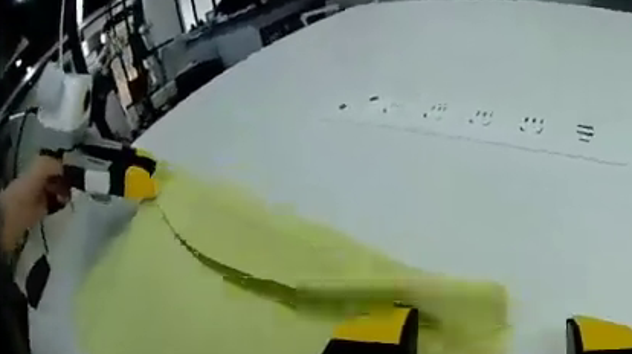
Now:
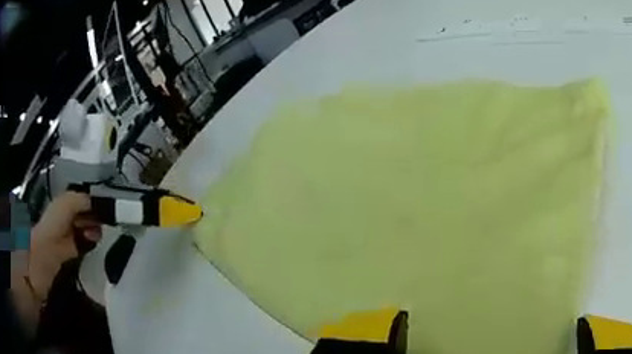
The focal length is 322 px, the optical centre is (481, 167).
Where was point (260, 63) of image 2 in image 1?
[222, 66]
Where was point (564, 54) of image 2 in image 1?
[471, 193]
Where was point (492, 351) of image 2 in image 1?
out of view
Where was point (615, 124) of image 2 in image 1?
out of view
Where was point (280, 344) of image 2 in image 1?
out of view
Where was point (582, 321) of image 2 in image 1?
on the gripper
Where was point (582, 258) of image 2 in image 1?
out of view
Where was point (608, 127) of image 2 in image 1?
out of view
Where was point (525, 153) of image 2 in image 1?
out of view
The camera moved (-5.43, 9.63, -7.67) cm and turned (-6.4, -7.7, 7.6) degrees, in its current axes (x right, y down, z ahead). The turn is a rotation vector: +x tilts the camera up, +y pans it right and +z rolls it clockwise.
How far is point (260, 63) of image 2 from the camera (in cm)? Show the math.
Match in image 1: (222, 66)
Lens distortion: too large to triangulate
Depth by eye ≈ 193.8 cm
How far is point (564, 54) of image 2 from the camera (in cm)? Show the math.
Match in image 1: (471, 193)
Lens distortion: too large to triangulate
Depth by eye ≈ 27.5 cm
